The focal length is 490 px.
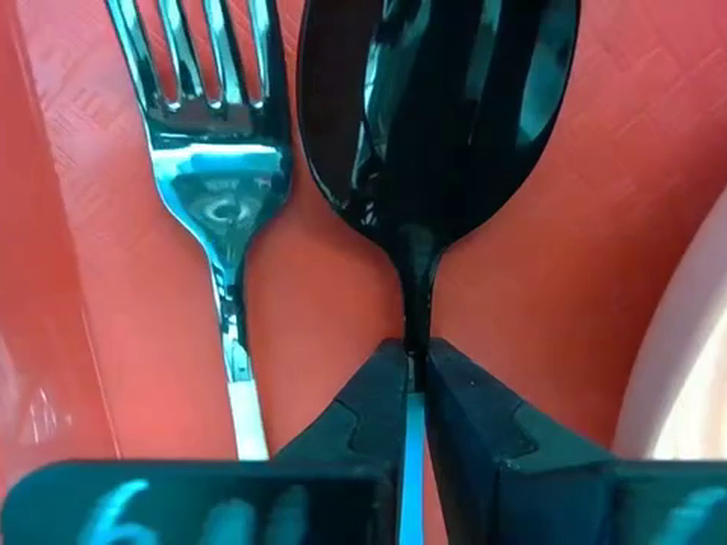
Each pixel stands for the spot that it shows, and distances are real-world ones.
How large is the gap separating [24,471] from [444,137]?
10.6 cm

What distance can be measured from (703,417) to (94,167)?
0.142 metres

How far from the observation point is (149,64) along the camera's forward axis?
8.3 centimetres

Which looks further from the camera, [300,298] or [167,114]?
[300,298]

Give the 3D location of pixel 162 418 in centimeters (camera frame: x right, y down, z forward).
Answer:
(-4.8, 3.5, 11.7)

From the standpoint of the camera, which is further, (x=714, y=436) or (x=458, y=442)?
(x=714, y=436)

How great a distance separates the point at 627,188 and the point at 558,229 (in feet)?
0.053

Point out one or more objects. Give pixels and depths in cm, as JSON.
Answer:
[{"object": "spoon", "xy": [433, 123], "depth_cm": 8.6}, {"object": "fork", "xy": [217, 152], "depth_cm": 8.9}]

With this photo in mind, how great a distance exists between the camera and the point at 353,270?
105 mm

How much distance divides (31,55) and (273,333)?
0.068 m

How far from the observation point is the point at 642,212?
4.05 inches

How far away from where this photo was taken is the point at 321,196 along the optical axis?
0.098 meters

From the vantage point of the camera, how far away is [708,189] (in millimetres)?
101

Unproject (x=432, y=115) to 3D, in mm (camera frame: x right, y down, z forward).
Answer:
(12, -27, 86)

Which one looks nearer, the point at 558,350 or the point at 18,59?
the point at 18,59

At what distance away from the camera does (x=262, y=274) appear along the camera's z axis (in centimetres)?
10.4

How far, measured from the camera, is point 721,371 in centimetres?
11.0

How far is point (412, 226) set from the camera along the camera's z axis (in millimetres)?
93
